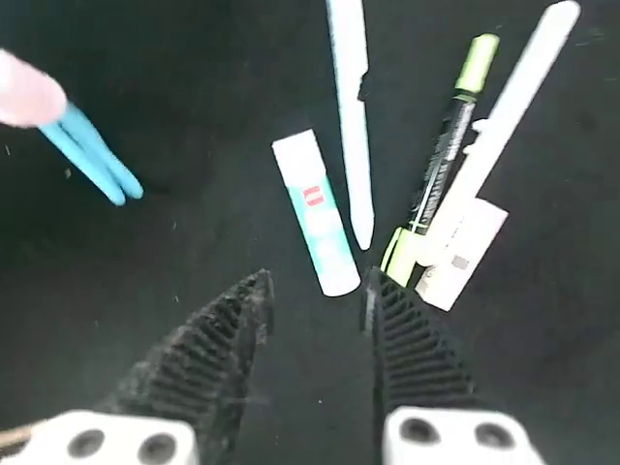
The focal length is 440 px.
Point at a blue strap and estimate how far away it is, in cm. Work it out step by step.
Location: (92, 155)
Edge pixels: (81, 171), (106, 145)
Apparent size = √((106 - 81)² + (171 - 145)²) = 36 px
True size ≈ 1.5 cm
Distance = focal length · true size / apparent size = 440 · 1.5 / 36 = 18.3 cm
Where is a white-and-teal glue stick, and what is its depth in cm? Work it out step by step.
Location: (318, 215)
Edge pixels: (291, 136), (344, 293)
Apparent size = √((344 - 291)² + (293 - 136)²) = 166 px
True size ≈ 8.2 cm
Distance = focal length · true size / apparent size = 440 · 8.2 / 166 = 21.7 cm
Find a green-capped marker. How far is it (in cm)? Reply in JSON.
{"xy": [441, 165], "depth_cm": 23.0}
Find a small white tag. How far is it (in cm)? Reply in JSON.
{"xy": [464, 257], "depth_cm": 24.4}
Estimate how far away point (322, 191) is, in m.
0.207
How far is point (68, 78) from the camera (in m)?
0.201
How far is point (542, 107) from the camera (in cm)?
22.9
